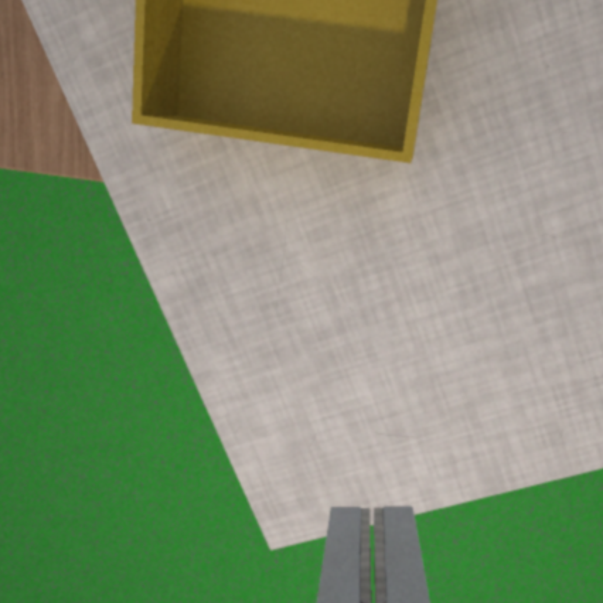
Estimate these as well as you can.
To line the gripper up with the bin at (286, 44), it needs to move 2.2 in left.
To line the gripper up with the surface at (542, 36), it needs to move 4.5 in right.
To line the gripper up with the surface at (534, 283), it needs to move 4.8 in right.
